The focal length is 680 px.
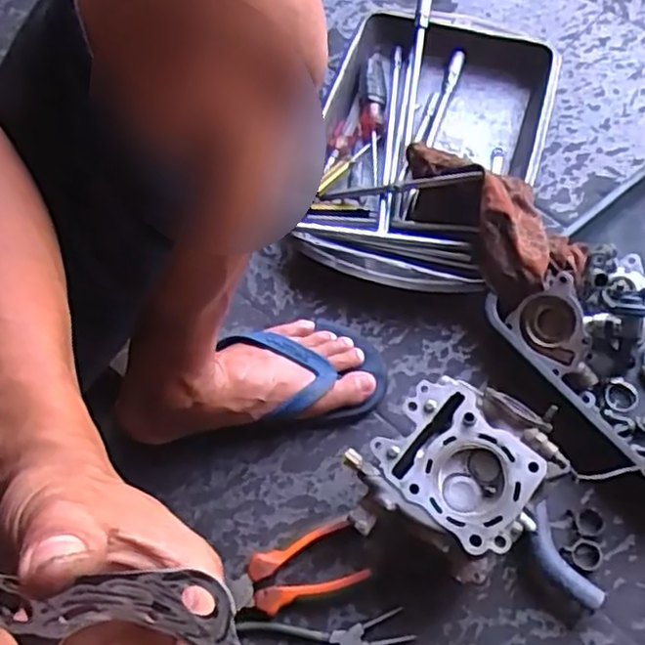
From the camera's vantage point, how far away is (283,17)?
0.339m

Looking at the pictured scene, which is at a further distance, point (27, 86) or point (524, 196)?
point (524, 196)

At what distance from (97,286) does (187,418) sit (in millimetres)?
210

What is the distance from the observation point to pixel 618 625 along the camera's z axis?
1.939 ft

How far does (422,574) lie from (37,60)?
51.2cm

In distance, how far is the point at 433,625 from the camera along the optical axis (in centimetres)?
60.1

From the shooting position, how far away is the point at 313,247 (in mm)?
709

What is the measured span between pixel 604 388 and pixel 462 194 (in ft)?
0.780

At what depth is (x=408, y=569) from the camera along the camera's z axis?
0.622 m

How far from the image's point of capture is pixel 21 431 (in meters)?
0.296

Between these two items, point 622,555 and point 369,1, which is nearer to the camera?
point 622,555

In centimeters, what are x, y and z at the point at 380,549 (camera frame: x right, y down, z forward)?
(5.4, 21.0, 62.9)

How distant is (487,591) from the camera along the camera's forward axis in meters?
0.611

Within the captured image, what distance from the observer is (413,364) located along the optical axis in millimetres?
699

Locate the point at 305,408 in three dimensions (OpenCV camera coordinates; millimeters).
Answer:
(-16, 81, 639)

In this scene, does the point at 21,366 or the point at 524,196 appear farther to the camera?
the point at 524,196

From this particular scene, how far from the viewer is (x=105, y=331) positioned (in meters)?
0.469

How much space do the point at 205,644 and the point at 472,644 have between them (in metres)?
0.480

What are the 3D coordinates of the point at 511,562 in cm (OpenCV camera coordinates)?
(17.2, 21.8, 61.8)

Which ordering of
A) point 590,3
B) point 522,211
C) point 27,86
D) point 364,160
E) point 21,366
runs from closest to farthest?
point 21,366
point 27,86
point 522,211
point 364,160
point 590,3

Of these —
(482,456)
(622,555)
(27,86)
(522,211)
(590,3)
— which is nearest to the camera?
(27,86)

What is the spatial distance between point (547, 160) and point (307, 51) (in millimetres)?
502

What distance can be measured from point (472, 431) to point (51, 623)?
413 millimetres
